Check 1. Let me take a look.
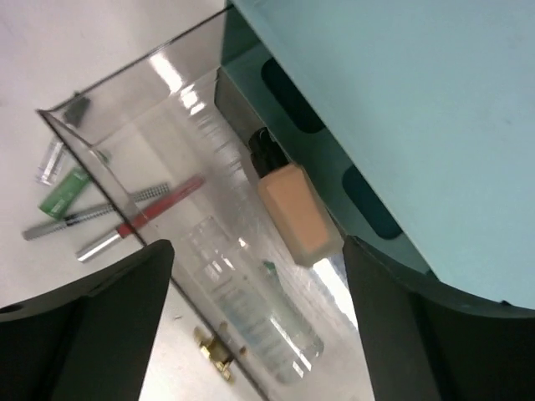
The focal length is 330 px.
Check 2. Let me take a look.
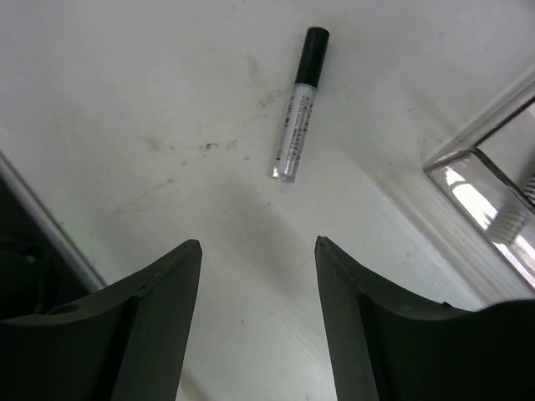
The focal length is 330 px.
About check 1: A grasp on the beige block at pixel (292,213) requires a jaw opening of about 0.037 m.
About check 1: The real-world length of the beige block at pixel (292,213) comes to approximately 0.068 m.
